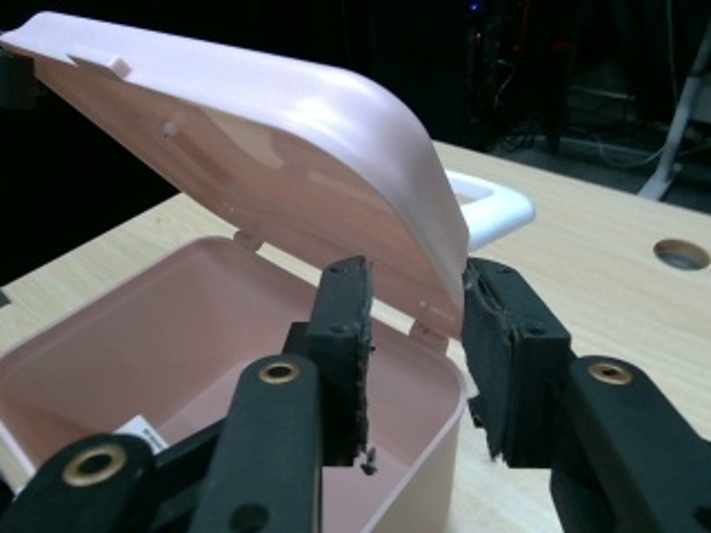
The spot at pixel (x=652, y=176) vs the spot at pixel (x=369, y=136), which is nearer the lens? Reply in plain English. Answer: Between the spot at pixel (x=652, y=176) and the spot at pixel (x=369, y=136), the one more in the foreground is the spot at pixel (x=369, y=136).
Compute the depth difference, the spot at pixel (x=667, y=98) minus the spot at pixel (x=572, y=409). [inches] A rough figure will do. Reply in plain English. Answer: The spot at pixel (x=667, y=98) is more remote from the camera than the spot at pixel (x=572, y=409) by 71 inches.
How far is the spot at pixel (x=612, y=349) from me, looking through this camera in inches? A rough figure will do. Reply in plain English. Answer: The distance from the camera to the spot at pixel (x=612, y=349) is 15 inches.
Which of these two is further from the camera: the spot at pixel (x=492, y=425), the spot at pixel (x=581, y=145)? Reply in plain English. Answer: Seen from the camera, of the spot at pixel (x=492, y=425) and the spot at pixel (x=581, y=145) the further one is the spot at pixel (x=581, y=145).
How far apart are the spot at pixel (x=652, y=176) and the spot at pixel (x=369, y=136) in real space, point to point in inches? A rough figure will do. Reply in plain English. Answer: The spot at pixel (x=652, y=176) and the spot at pixel (x=369, y=136) sit about 78 inches from each other.
